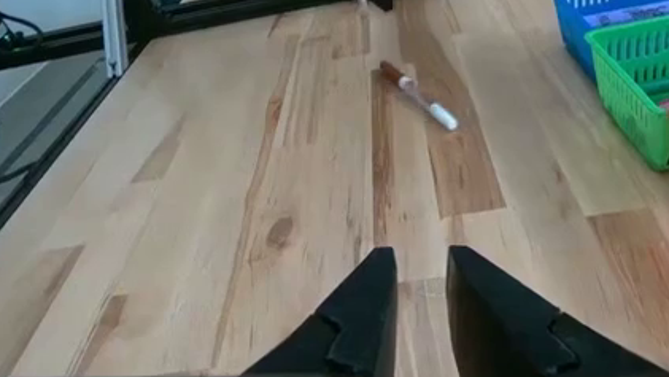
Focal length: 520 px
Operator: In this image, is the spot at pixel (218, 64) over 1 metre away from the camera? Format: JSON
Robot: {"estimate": false}
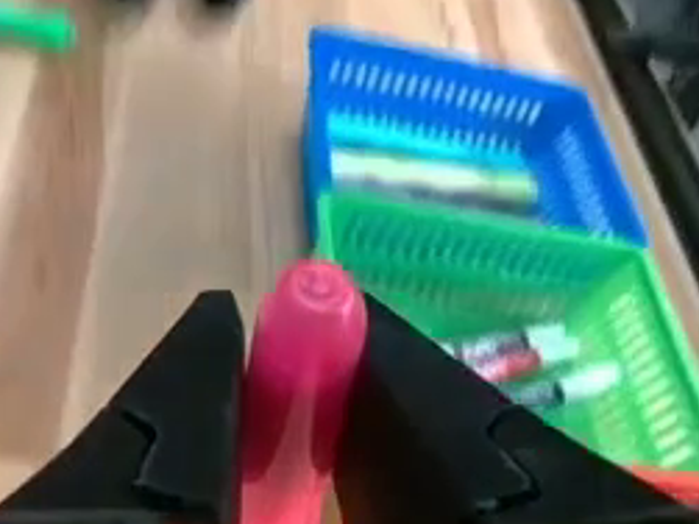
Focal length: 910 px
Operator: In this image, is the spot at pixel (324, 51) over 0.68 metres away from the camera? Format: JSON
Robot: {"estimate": false}
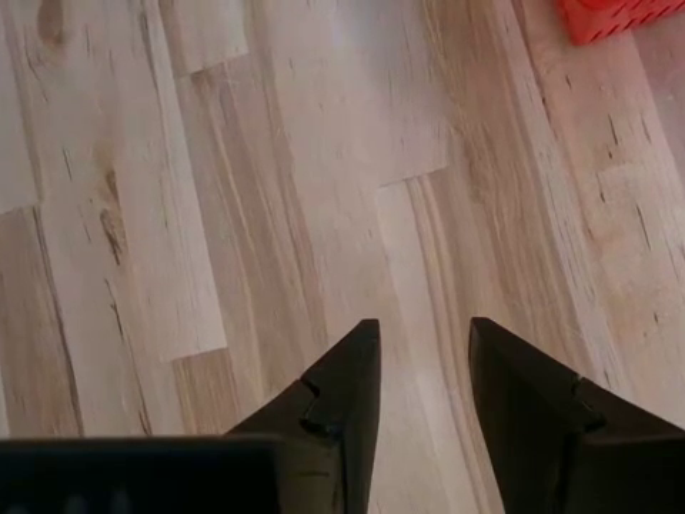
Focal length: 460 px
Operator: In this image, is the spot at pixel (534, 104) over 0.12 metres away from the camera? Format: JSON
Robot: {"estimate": true}
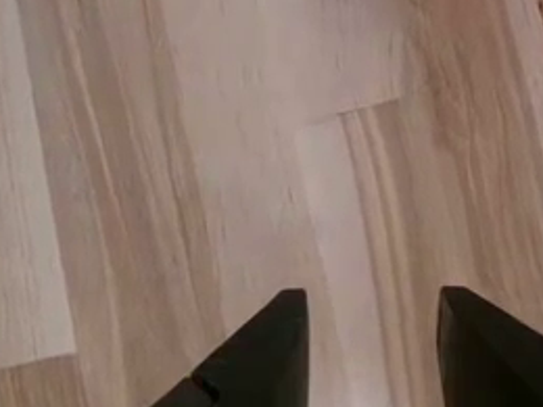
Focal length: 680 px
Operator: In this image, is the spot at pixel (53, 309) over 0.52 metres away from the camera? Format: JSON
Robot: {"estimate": false}
